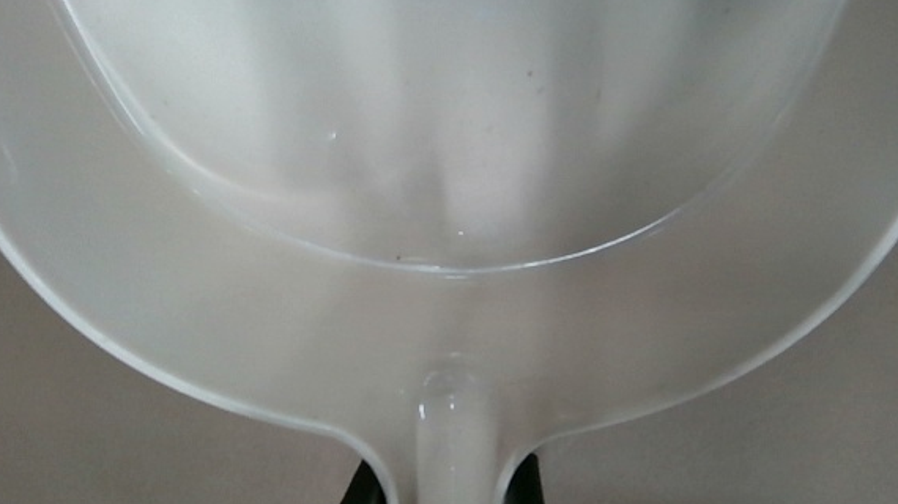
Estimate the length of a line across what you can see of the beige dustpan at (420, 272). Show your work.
Physical span ≈ 17.6 cm
Edges: (22, 272), (867, 272)
Span in pixels = 867 - 22 = 845 px
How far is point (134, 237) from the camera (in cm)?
15.2
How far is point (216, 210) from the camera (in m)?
0.17
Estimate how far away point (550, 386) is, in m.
0.15
